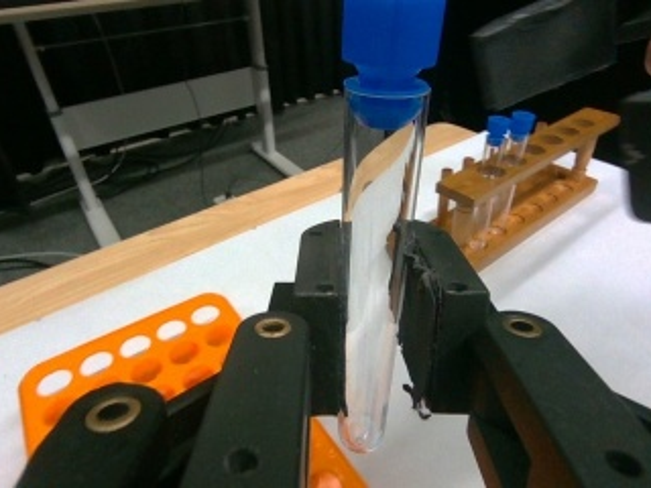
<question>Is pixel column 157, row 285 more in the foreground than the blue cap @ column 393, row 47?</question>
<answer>No.</answer>
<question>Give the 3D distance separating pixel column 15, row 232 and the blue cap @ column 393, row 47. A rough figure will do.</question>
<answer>Roughly 191 centimetres.</answer>
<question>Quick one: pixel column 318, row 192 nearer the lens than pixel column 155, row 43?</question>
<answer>Yes.</answer>
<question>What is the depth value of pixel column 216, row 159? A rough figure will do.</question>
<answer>Roughly 201 centimetres.</answer>
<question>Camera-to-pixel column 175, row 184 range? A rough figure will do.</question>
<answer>Roughly 184 centimetres.</answer>
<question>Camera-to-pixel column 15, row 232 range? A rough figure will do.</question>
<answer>Roughly 160 centimetres.</answer>
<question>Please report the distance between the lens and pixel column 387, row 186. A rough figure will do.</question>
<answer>Roughly 7 centimetres.</answer>
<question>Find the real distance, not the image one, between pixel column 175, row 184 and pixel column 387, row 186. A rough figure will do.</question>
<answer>Roughly 190 centimetres.</answer>
